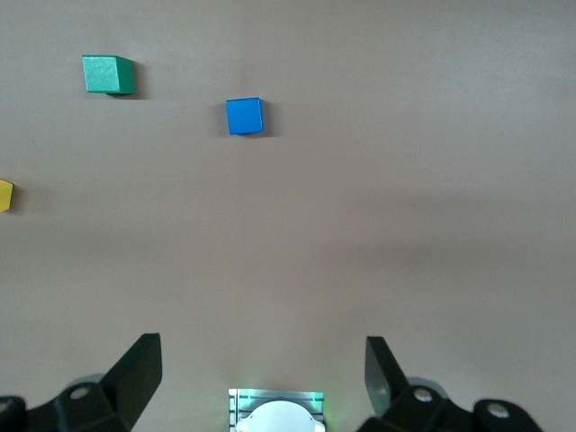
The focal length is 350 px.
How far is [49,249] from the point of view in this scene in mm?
620

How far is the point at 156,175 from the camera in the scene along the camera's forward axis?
1.910 feet

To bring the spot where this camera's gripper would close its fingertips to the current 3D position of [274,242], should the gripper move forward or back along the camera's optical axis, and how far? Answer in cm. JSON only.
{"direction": "forward", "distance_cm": 45.6}

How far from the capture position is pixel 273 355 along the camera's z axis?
0.690m

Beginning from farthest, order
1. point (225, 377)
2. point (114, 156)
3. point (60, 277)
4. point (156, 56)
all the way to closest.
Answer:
point (225, 377) → point (60, 277) → point (114, 156) → point (156, 56)

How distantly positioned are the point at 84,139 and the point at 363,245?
50.3 cm

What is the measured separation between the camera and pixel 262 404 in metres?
0.720

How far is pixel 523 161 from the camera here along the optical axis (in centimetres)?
58.1

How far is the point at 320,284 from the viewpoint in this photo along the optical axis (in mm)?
645

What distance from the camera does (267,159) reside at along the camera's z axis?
0.577 meters

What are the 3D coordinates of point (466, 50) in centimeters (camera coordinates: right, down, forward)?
(27.1, -25.6, 53.1)

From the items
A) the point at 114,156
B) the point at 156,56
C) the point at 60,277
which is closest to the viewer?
the point at 156,56

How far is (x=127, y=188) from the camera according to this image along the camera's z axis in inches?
23.17

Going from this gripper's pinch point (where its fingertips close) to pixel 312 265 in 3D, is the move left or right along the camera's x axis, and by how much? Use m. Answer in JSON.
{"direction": "right", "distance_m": 0.052}

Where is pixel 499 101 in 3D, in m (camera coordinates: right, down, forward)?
(0.334, -0.186, 0.552)

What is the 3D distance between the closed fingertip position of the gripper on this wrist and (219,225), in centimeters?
46.2

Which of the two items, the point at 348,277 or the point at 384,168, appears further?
the point at 348,277

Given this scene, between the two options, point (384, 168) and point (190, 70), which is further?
point (384, 168)

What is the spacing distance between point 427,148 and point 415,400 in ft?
1.759

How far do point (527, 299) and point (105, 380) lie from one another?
2.475 ft

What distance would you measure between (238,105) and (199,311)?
1.272ft

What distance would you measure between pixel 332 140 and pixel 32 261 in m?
0.577

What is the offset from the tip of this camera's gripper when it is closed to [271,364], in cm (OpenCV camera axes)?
(-2.7, 23.6, 53.3)

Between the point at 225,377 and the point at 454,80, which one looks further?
the point at 225,377

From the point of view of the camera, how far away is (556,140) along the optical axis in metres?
0.570

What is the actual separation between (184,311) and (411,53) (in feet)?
1.945

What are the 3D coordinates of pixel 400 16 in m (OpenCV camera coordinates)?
(0.166, -0.300, 0.516)
